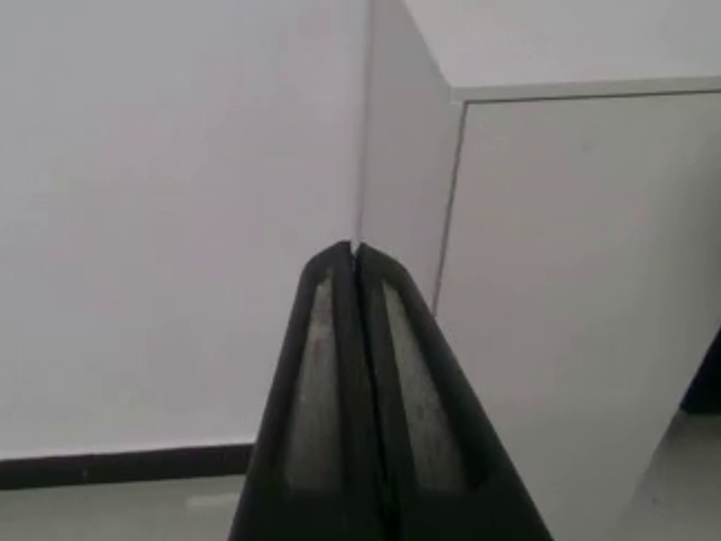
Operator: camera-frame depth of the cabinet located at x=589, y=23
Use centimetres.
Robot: 52.6
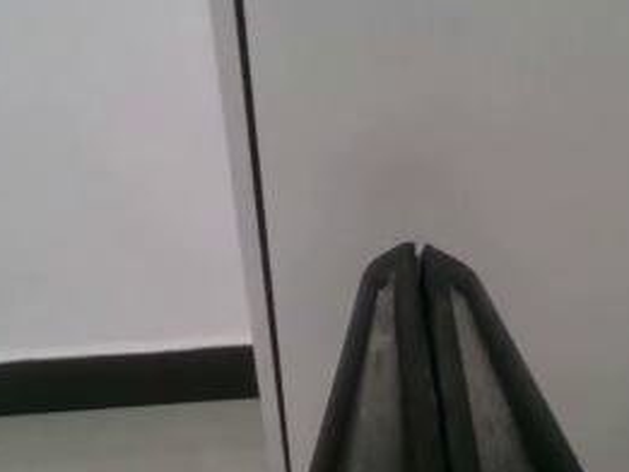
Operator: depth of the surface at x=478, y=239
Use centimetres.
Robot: 38.2
